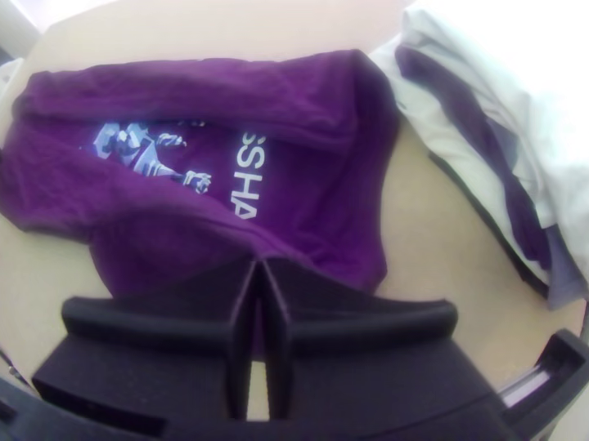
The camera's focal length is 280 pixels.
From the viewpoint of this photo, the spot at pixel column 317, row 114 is 8.3 in away.
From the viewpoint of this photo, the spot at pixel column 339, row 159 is 9.5 in away.
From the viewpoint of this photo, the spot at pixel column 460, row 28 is 5.5 in away.
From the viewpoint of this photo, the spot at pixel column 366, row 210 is 9.5 in away.
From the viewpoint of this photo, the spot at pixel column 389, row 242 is 9.5 in away.
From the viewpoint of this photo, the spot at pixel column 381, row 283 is 9.2 in away.
